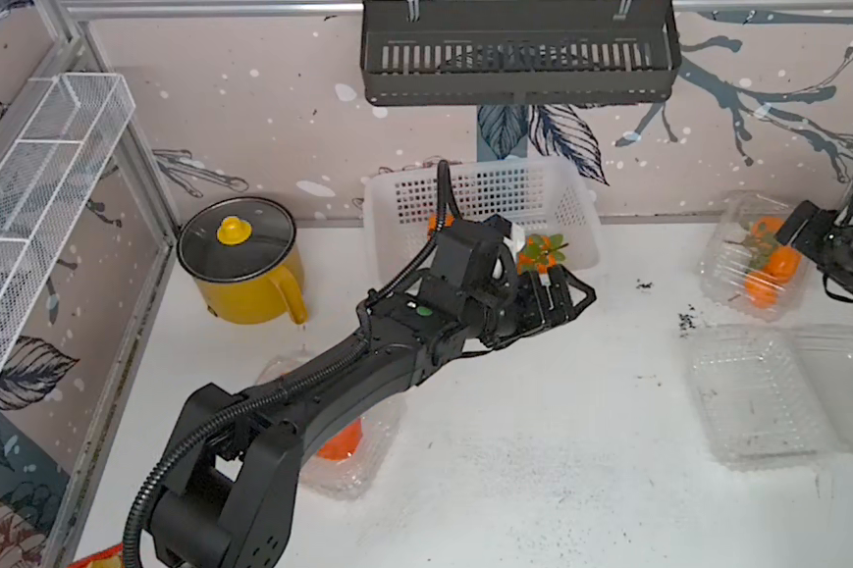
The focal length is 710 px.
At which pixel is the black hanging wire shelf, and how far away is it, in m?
(414, 51), 0.953 m
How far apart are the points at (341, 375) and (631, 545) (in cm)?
49.6
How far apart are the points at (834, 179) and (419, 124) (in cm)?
71.3
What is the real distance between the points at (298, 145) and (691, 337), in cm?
68.9
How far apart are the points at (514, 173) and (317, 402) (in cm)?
72.9
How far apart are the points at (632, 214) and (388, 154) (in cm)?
44.1
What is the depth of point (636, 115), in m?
1.13
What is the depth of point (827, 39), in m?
1.02
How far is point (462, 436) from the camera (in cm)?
97.5
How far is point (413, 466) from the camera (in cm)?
95.4
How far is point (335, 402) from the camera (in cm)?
55.5
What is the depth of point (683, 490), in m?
0.92
